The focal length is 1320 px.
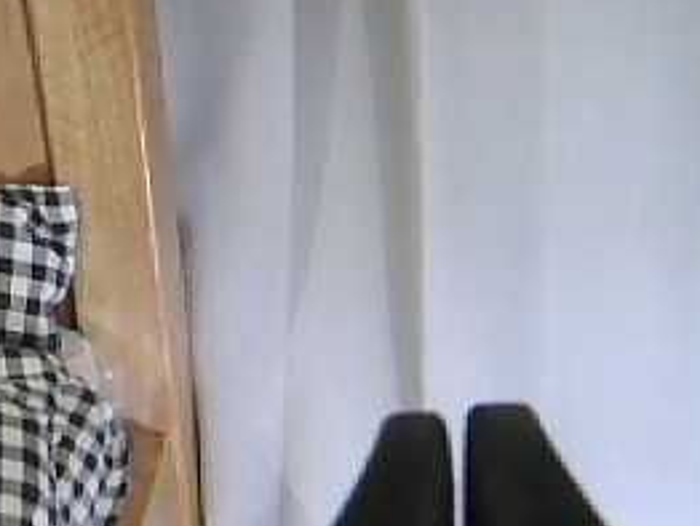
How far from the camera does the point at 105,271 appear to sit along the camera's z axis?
871 mm

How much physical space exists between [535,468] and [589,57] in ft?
2.663

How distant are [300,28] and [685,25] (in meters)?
0.263

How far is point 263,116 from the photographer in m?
0.932

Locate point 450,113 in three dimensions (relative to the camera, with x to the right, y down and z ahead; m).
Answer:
(0.066, -0.099, 0.867)

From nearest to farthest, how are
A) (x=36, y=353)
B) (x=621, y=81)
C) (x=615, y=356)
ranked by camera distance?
(x=36, y=353), (x=621, y=81), (x=615, y=356)

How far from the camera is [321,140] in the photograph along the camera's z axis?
0.937m

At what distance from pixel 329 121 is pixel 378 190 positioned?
0.060 metres

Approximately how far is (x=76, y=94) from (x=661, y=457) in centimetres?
51.8

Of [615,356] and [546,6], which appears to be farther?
[615,356]

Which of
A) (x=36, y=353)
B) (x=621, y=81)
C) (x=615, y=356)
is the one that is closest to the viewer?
(x=36, y=353)

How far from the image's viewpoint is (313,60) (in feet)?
3.014

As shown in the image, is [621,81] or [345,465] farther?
[345,465]

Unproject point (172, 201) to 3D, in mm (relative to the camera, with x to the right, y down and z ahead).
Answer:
(-117, -41, 888)

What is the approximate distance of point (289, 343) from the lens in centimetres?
98.7

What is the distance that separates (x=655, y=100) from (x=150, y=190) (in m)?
0.345

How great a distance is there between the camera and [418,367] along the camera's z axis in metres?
0.943

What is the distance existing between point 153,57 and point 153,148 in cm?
5.7

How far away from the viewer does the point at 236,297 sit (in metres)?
0.971

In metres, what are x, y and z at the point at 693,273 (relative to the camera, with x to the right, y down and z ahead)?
(0.249, 0.008, 0.948)

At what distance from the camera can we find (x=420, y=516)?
9.7 centimetres

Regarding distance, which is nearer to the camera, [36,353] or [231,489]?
[36,353]

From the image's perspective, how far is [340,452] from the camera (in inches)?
39.35
